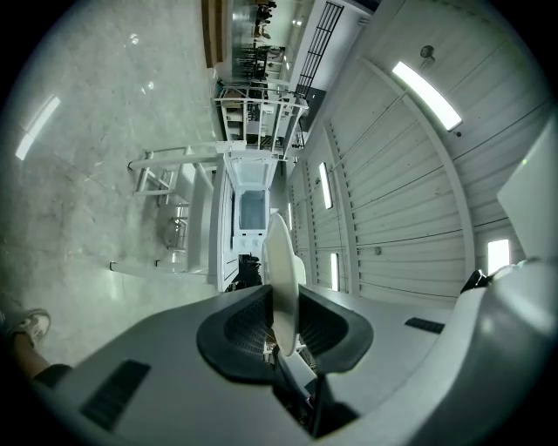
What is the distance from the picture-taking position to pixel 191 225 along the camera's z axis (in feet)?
2.130

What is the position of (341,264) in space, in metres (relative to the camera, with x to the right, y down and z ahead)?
(1.348, 0.958, 2.742)

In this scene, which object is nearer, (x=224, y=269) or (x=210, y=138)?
(x=224, y=269)

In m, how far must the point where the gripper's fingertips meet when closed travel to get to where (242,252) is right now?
0.721

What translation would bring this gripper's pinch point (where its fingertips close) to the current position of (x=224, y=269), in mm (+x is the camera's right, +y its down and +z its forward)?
(-285, 181, 485)

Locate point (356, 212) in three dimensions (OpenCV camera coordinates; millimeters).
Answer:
(1510, -180, 2454)

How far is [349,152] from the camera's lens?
2496 millimetres

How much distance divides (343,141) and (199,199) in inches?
127.24

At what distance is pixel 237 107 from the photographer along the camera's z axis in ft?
7.122

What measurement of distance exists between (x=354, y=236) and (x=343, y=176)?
1.361 m

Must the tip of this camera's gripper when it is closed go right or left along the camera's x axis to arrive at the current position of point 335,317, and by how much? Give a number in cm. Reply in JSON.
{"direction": "right", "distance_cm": 1.9}

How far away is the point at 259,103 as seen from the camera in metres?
2.282

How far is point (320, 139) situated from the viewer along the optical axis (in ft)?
11.520

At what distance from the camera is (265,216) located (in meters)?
0.883

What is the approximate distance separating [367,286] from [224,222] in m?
2.671

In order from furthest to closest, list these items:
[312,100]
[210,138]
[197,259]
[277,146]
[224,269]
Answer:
1. [277,146]
2. [312,100]
3. [210,138]
4. [197,259]
5. [224,269]

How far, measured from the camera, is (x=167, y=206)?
42.95 inches

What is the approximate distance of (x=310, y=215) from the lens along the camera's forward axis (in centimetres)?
419.3

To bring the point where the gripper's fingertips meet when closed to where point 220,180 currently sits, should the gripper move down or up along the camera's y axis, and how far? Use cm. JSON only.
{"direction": "up", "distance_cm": 27.1}

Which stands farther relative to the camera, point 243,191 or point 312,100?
point 312,100

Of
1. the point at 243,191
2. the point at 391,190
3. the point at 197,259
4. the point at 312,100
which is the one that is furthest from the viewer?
the point at 312,100

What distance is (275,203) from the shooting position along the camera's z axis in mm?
4429

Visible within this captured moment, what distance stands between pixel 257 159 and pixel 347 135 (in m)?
3.002

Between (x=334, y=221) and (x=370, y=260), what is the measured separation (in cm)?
127.2

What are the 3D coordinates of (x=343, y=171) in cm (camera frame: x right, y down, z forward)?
(143.5, -116.7, 275.4)

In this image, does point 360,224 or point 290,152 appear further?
point 290,152

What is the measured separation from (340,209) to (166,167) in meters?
3.097
